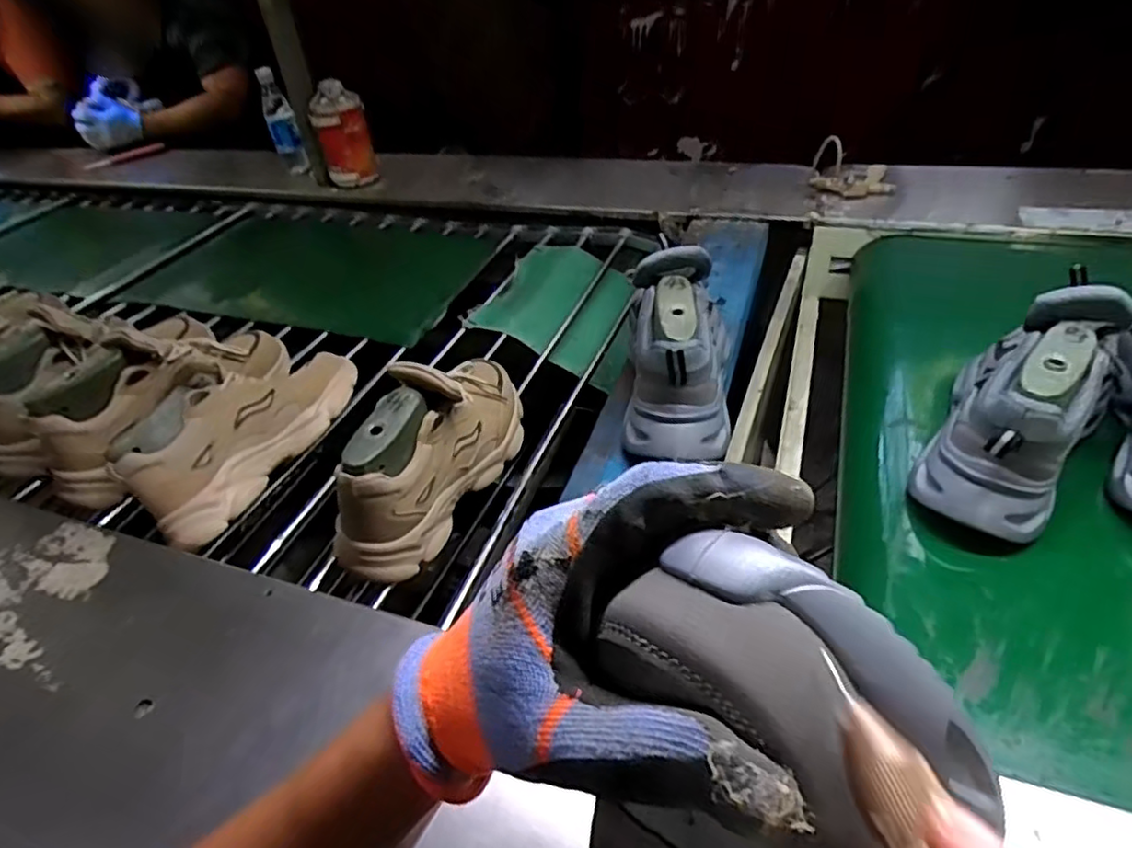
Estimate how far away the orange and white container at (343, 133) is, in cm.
126.0
